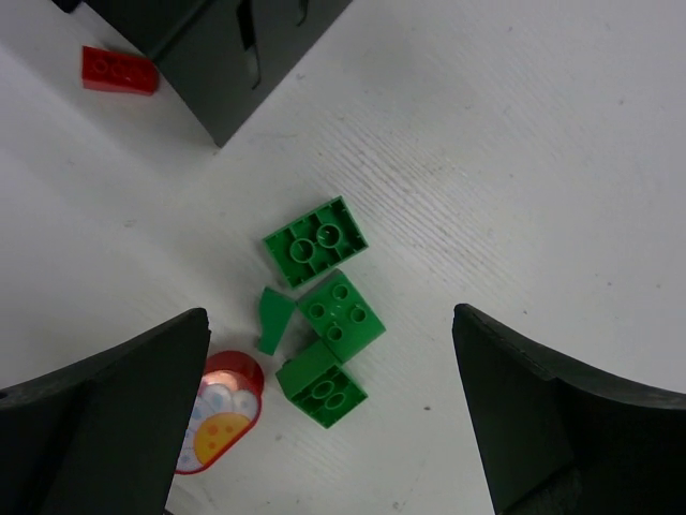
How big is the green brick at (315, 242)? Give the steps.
True span ≈ 4.7 cm
Edge pixels: (277, 264), (353, 222)
Span in pixels = √((353 - 277)² + (264 - 222)²) = 87 px
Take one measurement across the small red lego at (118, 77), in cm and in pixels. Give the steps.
True span ≈ 1.9 cm
Edge pixels: (116, 91), (122, 53)
Span in pixels = √((122 - 116)² + (91 - 53)²) = 38 px
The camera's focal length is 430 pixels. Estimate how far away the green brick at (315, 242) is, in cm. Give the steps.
Distance = focal length × true span / span in pixels = 430 × 4.7 / 87 = 23.2 cm
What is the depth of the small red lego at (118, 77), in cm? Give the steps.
Distance = focal length × true span / span in pixels = 430 × 1.9 / 38 = 21.5 cm
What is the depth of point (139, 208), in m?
0.229
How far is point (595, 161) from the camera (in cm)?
26.8
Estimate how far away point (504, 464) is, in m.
0.103
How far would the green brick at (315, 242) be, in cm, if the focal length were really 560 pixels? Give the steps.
Distance = focal length × true span / span in pixels = 560 × 4.7 / 87 = 30.3 cm
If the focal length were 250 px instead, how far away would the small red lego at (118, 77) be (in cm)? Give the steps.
Distance = focal length × true span / span in pixels = 250 × 1.9 / 38 = 12.5 cm
